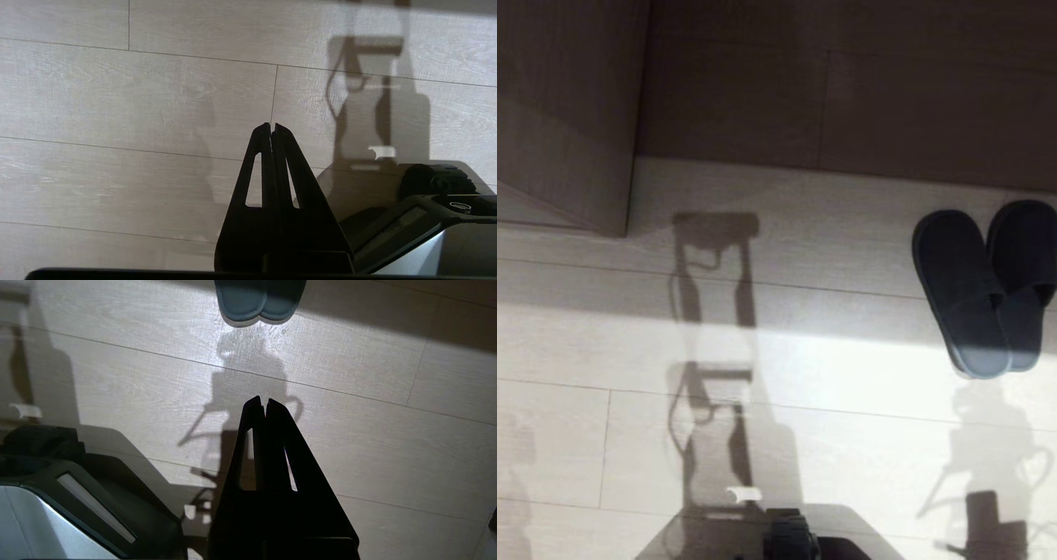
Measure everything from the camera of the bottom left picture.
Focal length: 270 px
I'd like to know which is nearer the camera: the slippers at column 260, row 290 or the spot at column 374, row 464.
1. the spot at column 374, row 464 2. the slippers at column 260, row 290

2.

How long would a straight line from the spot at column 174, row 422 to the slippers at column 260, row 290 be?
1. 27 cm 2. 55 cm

1.

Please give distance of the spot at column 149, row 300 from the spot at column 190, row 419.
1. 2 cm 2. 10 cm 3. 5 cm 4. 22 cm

4.

